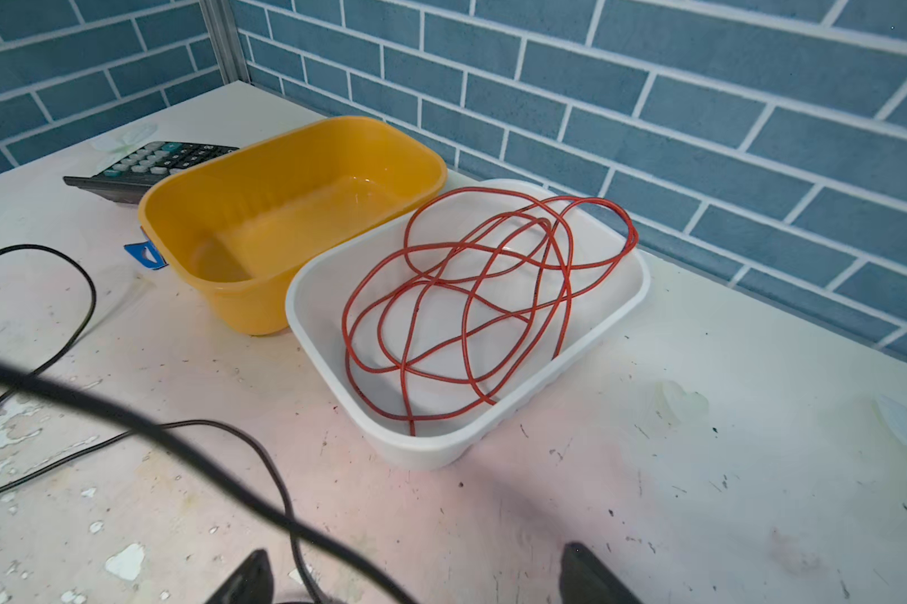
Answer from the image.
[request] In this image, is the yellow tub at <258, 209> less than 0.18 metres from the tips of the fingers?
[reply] no
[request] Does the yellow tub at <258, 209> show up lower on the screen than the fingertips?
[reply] no
